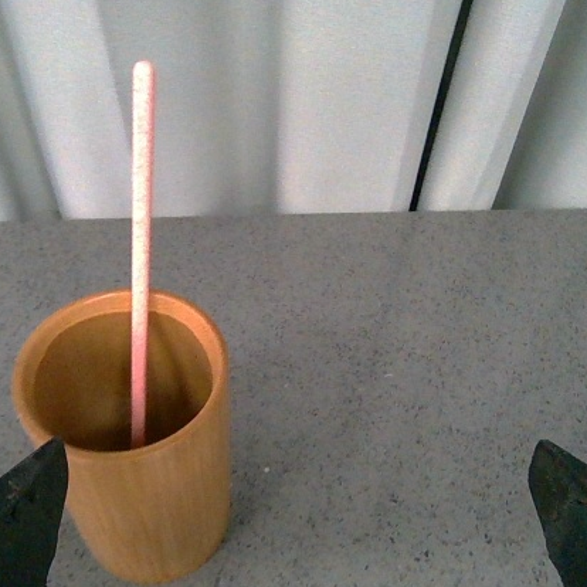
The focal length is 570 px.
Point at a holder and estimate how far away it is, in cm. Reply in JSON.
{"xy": [141, 455], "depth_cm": 18.5}
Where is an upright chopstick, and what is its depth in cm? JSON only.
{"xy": [141, 236], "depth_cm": 22.3}
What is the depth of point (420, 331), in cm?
40.3
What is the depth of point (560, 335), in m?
0.401
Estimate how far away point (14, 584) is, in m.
0.081
